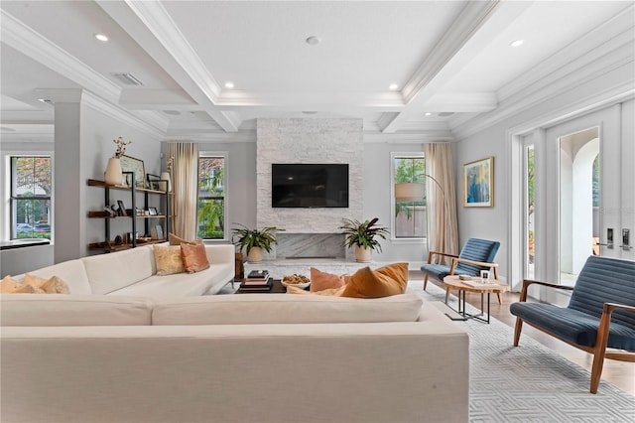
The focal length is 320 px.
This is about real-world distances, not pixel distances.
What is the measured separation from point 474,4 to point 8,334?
328 cm

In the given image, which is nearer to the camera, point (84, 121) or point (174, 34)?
point (174, 34)

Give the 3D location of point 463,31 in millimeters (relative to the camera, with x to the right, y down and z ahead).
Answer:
(1196, -1472, 2604)

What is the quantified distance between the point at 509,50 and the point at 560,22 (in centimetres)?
49

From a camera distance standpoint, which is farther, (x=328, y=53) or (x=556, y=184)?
(x=556, y=184)

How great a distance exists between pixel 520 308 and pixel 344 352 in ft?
6.29

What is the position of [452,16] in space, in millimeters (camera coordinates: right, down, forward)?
(1087, -1565, 2557)

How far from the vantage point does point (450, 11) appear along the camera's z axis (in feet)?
8.18

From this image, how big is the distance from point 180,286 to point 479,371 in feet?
8.40

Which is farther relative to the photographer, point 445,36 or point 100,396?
point 445,36

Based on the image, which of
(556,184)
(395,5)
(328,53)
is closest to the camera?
(395,5)

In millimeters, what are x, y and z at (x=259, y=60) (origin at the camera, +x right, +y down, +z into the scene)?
(-605, -1578, 3320)

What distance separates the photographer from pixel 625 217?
9.43 feet

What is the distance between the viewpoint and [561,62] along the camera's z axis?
3.22m

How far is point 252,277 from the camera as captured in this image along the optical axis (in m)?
3.39

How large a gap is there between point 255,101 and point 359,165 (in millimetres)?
2074

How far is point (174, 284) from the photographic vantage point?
3.04 meters

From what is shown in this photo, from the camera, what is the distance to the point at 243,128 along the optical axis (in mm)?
5777

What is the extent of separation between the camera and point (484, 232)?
16.6 ft

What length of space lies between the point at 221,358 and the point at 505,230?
449 centimetres

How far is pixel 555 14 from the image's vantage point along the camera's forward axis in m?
2.53

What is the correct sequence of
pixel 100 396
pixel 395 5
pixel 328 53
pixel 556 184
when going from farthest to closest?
pixel 556 184 > pixel 328 53 > pixel 395 5 > pixel 100 396

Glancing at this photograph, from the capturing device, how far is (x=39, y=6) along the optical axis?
2.40 meters
